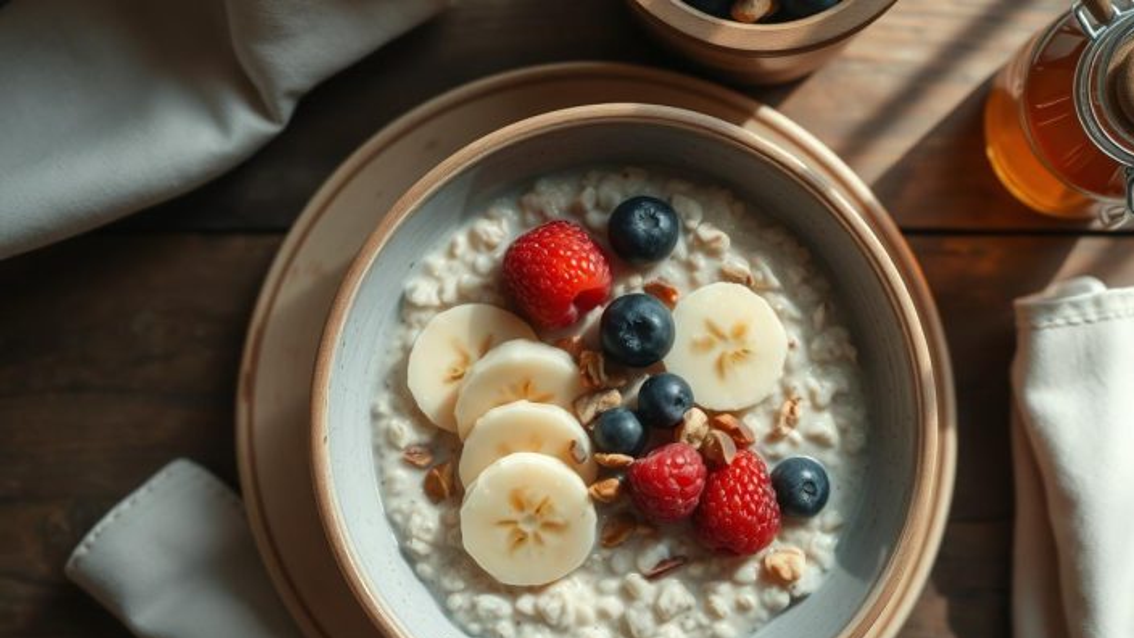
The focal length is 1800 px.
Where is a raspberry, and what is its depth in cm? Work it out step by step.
Pixel: (556, 274)
Opposite edges: (501, 268), (612, 281)
Apparent span = sqrt((612 - 501)**2 + (281 - 268)**2) = 112 px
Physical span ~ 2.6 cm
Distance = focal length * physical span / apparent span = 1800 * 2.6 / 112 = 41.8 cm
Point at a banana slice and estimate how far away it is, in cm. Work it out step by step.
Pixel: (527, 519)
Opposite edges: (461, 513), (593, 527)
Apparent span = sqrt((593 - 461)**2 + (527 - 513)**2) = 133 px
Physical span ~ 3.1 cm
Distance = focal length * physical span / apparent span = 1800 * 3.1 / 133 = 42.0 cm
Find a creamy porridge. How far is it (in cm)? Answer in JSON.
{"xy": [629, 550], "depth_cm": 42.3}
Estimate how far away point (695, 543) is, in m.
0.42
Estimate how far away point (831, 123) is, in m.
0.45
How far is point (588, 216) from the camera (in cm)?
43.2
